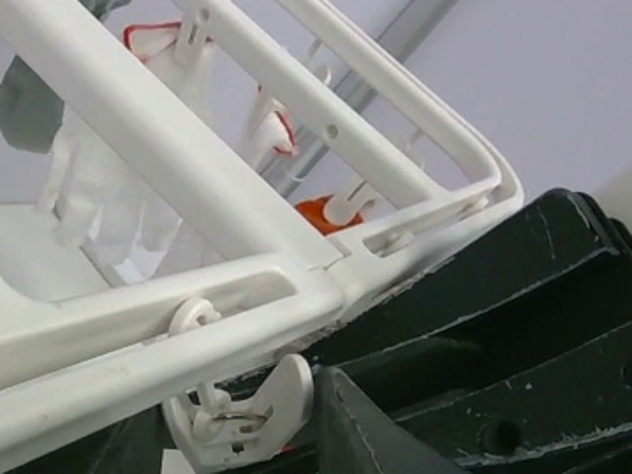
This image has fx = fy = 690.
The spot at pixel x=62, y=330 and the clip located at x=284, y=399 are 6 centimetres apart.
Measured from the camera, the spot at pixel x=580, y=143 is 81 centimetres away.
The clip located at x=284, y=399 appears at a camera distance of 15 centimetres.
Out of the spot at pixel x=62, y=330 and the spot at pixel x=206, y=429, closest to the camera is the spot at pixel x=62, y=330.
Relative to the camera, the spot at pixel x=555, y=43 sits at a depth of 82 centimetres.
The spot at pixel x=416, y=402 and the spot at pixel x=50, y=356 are 10 centimetres apart.
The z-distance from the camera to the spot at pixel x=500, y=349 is 18 centimetres.
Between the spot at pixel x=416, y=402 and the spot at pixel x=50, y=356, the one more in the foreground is the spot at pixel x=50, y=356.
